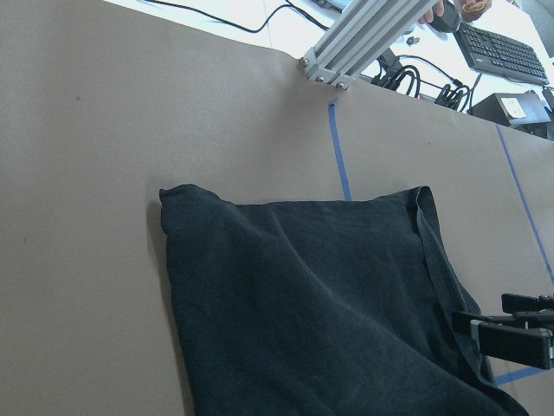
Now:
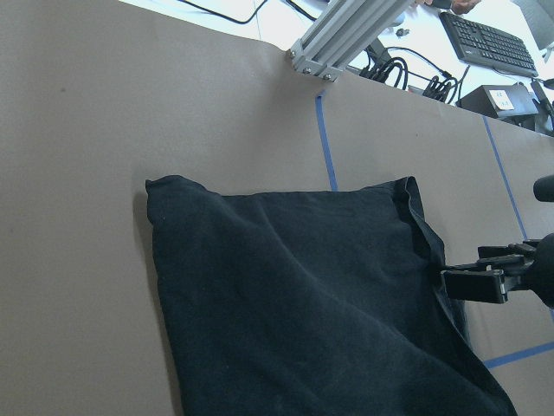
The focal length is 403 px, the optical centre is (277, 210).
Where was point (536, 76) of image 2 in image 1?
[547, 84]
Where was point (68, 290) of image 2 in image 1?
[81, 302]
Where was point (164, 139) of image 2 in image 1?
[178, 147]
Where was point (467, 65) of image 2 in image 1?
[478, 73]
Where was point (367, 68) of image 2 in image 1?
[378, 77]
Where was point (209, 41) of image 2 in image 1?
[223, 49]
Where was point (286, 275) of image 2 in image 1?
[301, 286]
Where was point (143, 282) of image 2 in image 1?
[156, 293]
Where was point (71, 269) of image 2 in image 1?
[84, 280]
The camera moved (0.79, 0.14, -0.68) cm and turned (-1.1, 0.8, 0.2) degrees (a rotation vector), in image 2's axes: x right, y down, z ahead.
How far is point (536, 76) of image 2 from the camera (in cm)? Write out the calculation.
Match in image 1: (547, 84)
Lens distortion: small
Corrected for the turn = (547, 84) rotated by (1.1, -0.8, -0.2) degrees = (540, 76)
Shift in x = 540 − 536 = 4 px, too small to triangulate
Estimated depth ≈ 123.8 cm
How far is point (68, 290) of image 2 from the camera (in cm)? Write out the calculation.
Match in image 1: (81, 302)
Lens distortion: small
Corrected for the turn = (81, 302) rotated by (1.1, -0.8, -0.2) degrees = (75, 295)
Shift in x = 75 − 68 = 7 px, too small to triangulate
Estimated depth ≈ 28.3 cm
